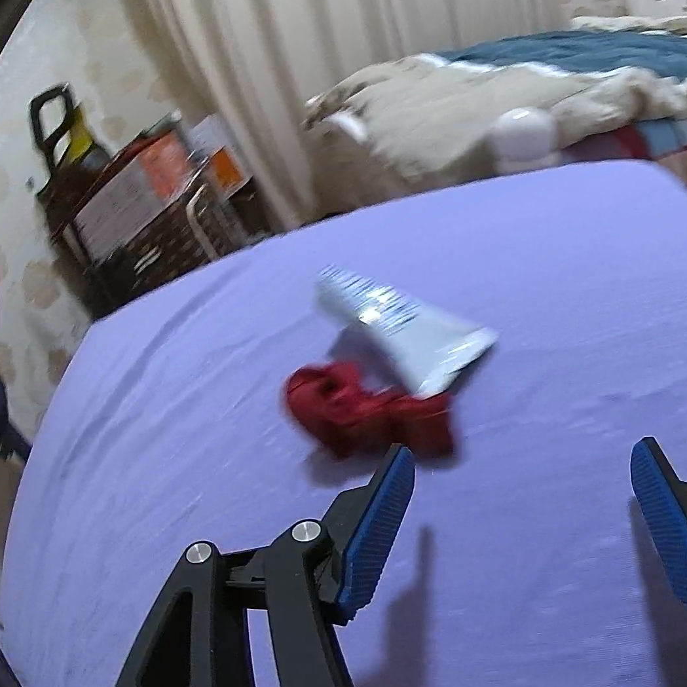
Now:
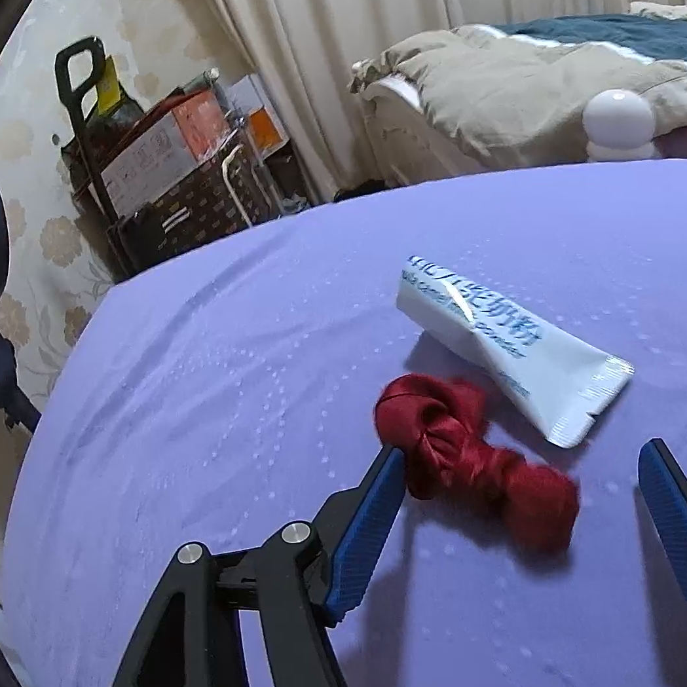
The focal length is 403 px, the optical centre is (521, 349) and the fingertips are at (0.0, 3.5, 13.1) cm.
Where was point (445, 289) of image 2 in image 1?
[344, 290]
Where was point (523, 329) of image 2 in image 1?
[401, 314]
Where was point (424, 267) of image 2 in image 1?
[330, 276]
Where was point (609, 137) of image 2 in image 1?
[514, 152]
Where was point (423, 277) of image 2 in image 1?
[329, 282]
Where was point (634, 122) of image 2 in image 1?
[535, 136]
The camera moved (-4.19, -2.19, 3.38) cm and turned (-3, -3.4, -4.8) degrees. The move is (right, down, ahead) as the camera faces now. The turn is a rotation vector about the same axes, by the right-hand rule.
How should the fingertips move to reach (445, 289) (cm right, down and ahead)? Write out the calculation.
Match in image 1: (344, 290)
Lens distortion: too large to triangulate
Depth by eye ≈ 14.6 cm
Right of the camera = (x − centre x) × depth ÷ focal length = (445 − 521) × 14.6 ÷ 403 = -2.8 cm
Down from the camera = (y − centre y) × depth ÷ focal length = (289 − 349) × 14.6 ÷ 403 = -2.2 cm
From the fingertips = (right, down, depth) − fingertips = (-2.8, -2.2, 14.6) − (0.0, 3.5, 13.1) = (-2.8, -5.7, 1.5) cm
Would the fingertips close on that exact spot? no
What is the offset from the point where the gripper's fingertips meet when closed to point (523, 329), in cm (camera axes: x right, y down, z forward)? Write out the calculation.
Match in image 1: (401, 314)
Lens distortion: small
Without the rotation = (401, 314) rotated by (3, 3.4, 4.8) degrees = (430, 284)
Disparity in x = 430 − 523 = -93 px
Pixels from centre = 430 − 521 = -91 px
Depth = (focal length × move right − pixels from centre × move ahead) ÷ disparity = (403 × (-4.19) − (-91) × 3.38) ÷ (-93) = (-1688.57 − (-307.58)) ÷ (-93) = -1380.99 ÷ (-93) = 14.8 cm
Right of the camera = (x − centre x) × depth ÷ focal length = (523 − 521) × 14.8 ÷ 403 = 0.1 cm
Down from the camera = (y − centre y) × depth ÷ focal length = (329 − 349) × 14.8 ÷ 403 = -0.7 cm
From the fingertips = (right, down, depth) − fingertips = (0.1, -0.7, 14.8) − (0.0, 3.5, 13.1) = (0.1, -4.2, 1.7) cm
Would the fingertips close on that exact spot? no
